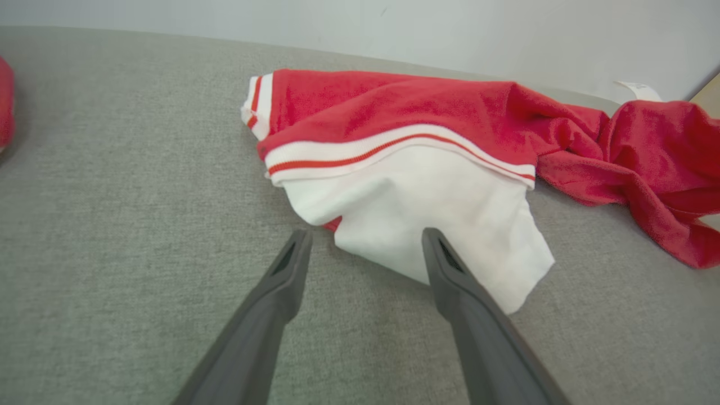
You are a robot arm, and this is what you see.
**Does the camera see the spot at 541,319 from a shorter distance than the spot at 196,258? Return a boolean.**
False

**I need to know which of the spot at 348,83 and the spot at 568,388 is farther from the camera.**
spot at 348,83

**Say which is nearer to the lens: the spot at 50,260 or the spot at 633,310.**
spot at 50,260

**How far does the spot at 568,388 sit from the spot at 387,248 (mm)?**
107

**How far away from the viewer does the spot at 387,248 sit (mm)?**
117

